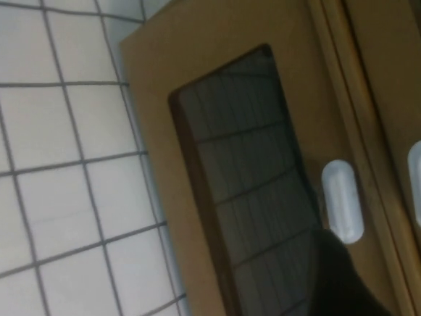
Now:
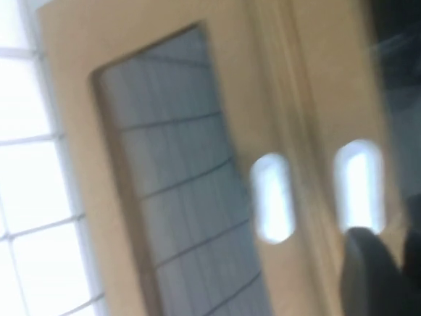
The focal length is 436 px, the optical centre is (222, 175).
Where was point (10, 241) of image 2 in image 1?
[104, 246]
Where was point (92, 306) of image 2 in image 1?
[175, 305]
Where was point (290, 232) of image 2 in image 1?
[361, 233]
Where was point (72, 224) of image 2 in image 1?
[156, 230]
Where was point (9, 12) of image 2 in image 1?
[96, 45]
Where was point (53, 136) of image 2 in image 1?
[137, 153]
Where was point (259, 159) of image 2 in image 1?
[326, 166]
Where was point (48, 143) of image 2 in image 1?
[133, 158]
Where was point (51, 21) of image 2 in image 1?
[133, 51]
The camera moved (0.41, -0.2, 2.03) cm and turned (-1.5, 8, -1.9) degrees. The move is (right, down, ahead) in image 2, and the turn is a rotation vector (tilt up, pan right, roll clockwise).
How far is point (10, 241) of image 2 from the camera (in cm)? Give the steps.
Match in image 1: (104, 246)
Lens distortion: small
Without the rotation = (104, 246) rotated by (1.5, -8, 1.9) degrees = (34, 232)
Shift in x = 34 - 10 = 24 px
Pixels from centre = 34 - 222 = -188 px
Depth = (focal length * move right - pixels from centre * move ahead) / shift = (436 * 0.41 - (-188) * 2.03) / 24 = (178.76 - (-381.64)) / 24 = 560.4 / 24 = 23.3 cm
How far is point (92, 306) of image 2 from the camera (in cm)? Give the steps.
Match in image 1: (175, 305)
Lens distortion: small
Without the rotation = (175, 305) rotated by (1.5, -8, 1.9) degrees = (108, 293)
Shift in x = 108 - 92 = 16 px
Pixels from centre = 108 - 222 = -114 px
Depth = (focal length * move right - pixels from centre * move ahead) / shift = (436 * 0.41 - (-114) * 2.03) / 16 = (178.76 - (-231.42)) / 16 = 410.18 / 16 = 25.6 cm
